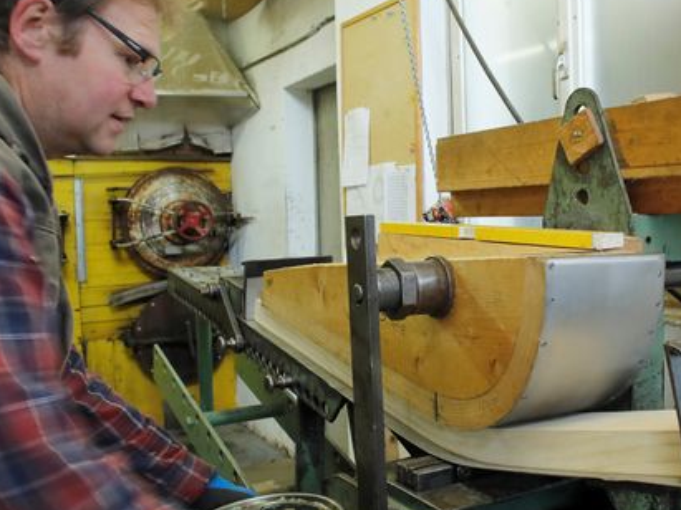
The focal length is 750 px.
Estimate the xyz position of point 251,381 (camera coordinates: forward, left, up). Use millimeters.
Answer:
(1982, 236, -337)

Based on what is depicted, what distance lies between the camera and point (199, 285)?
1.80 m

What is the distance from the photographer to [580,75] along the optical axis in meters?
2.07

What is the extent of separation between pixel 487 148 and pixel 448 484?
1.82 feet

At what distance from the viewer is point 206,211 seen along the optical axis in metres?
4.36

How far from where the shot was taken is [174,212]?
430cm

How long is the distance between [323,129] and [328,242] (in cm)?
59

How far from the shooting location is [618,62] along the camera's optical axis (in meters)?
2.00

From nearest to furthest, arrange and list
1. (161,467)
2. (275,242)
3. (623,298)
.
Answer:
(623,298) < (161,467) < (275,242)

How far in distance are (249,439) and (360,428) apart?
3623 millimetres

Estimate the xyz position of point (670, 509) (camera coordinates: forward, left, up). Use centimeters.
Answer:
(75, -34, -26)

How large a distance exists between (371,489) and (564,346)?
30cm

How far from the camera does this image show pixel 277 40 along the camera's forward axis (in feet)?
13.2

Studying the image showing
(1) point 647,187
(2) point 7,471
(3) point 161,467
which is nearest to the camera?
(2) point 7,471

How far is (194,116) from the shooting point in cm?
463

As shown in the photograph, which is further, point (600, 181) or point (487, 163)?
point (487, 163)

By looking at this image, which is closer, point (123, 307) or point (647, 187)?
point (647, 187)

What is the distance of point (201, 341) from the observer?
301 cm

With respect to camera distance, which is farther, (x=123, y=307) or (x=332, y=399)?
(x=123, y=307)

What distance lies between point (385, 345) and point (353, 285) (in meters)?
0.24

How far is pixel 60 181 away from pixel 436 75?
2.46m

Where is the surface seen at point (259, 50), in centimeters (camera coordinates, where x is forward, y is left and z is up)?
(428, 45, 114)

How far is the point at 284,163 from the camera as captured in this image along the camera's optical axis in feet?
13.0
